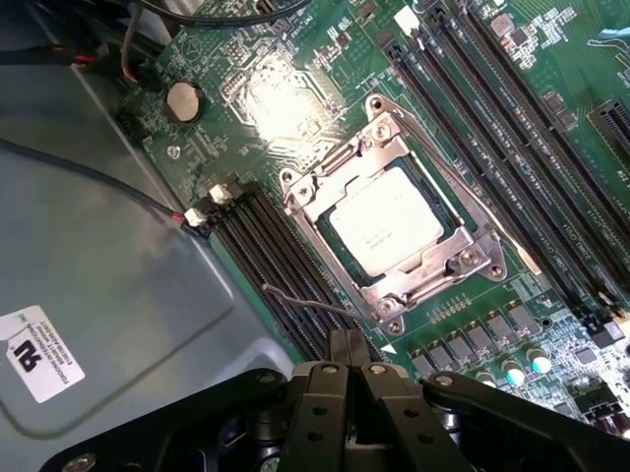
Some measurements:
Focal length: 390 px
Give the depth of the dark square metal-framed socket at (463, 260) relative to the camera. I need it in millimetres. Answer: 173 mm
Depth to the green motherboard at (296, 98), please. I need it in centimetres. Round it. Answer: 19 cm
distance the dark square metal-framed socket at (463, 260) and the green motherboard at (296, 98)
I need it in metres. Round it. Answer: 0.11 m
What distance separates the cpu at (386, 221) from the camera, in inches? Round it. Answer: 7 in
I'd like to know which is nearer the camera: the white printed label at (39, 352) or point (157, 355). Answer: the white printed label at (39, 352)
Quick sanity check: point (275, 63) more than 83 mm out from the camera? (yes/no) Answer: yes
